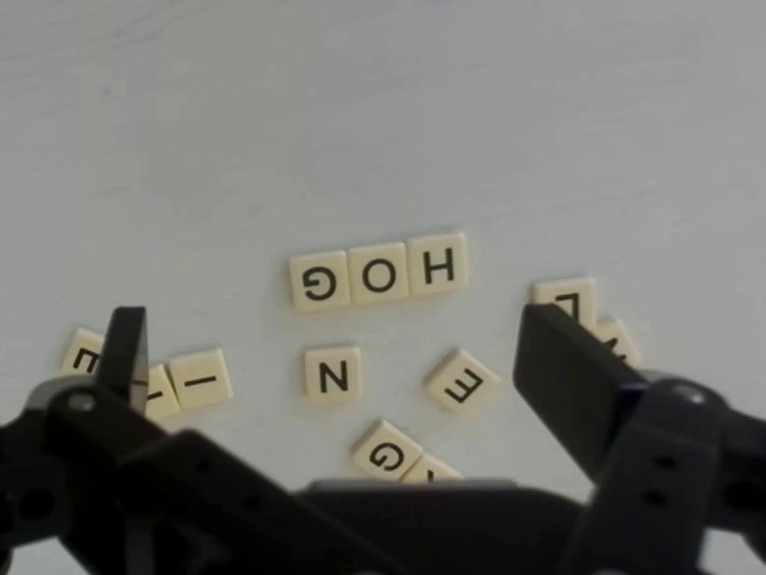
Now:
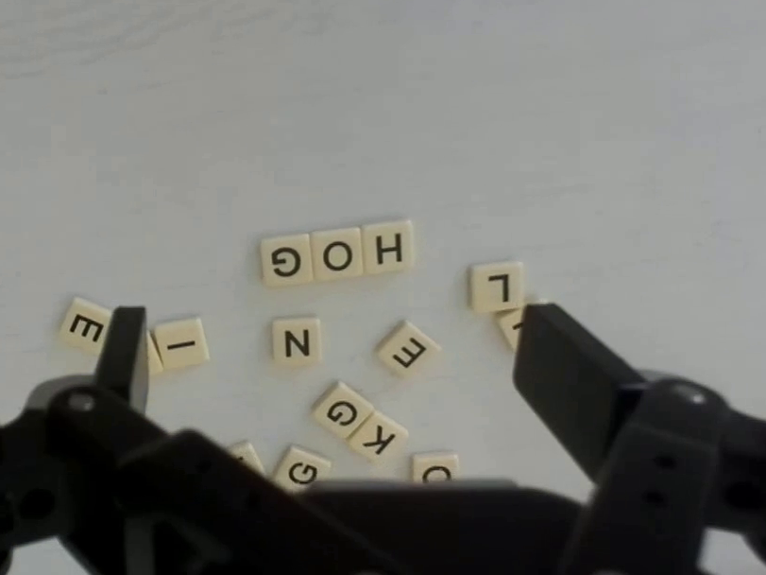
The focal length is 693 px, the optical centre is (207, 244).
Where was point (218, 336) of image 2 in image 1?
[242, 369]
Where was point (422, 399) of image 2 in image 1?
[479, 439]
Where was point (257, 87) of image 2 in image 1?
[282, 83]
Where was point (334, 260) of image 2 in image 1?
[375, 280]
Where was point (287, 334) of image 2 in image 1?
[322, 366]
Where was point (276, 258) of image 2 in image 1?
[307, 279]
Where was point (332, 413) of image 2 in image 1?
[376, 457]
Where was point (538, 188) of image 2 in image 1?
[611, 193]
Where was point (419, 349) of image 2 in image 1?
[476, 381]
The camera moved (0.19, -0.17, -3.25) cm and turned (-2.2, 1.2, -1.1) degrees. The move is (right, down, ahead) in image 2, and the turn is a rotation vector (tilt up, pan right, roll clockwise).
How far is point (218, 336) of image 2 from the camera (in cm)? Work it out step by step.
In image 1: (242, 369)
Lens distortion: small
Corrected for the turn = (242, 369) rotated by (2.2, -1.2, 1.1) degrees = (225, 342)
Parallax in x = 225 - 218 = 7 px, too small to triangulate
Depth ≈ 27.3 cm
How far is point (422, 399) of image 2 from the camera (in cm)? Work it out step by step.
In image 1: (479, 439)
Lens distortion: small
Corrected for the turn = (479, 439) rotated by (2.2, -1.2, 1.1) degrees = (456, 414)
Parallax in x = 456 - 422 = 34 px
Pixels from centre = 456 - 207 = 249 px
Depth = (focal length * move right - pixels from centre * move ahead) / parallax = (693 * 0.19 - 249 * (-3.25)) / 34 = (131.67 - (-809.25)) / 34 = 940.92 / 34 = 27.7 cm
